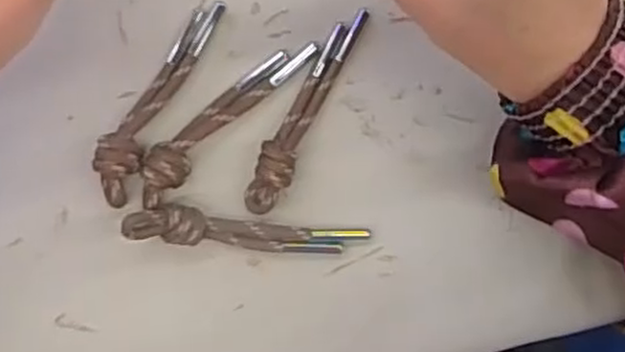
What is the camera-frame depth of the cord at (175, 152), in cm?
28.8
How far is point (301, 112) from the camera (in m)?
0.285
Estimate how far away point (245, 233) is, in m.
0.279
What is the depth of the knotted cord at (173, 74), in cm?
28.4
